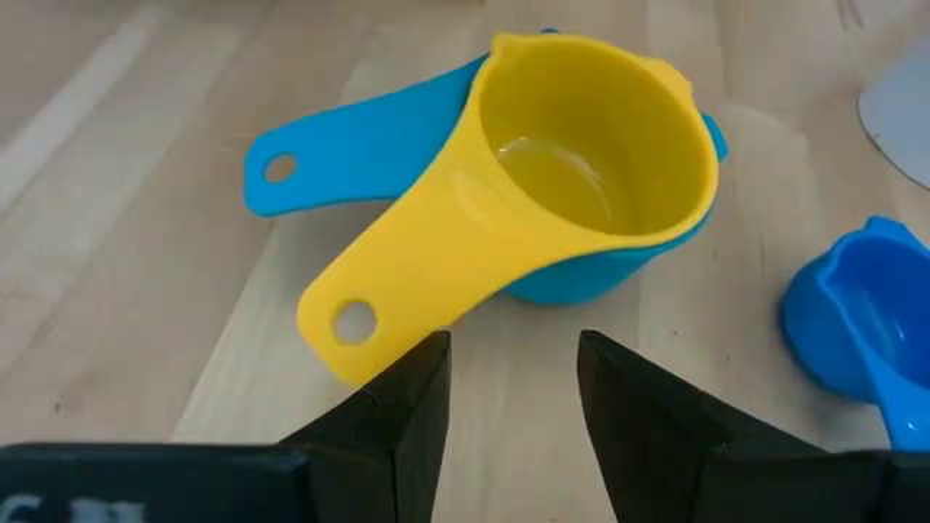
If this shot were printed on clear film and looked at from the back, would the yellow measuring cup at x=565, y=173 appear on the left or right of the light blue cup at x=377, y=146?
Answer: left
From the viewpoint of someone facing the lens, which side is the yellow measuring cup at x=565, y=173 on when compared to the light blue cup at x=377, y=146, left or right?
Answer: left
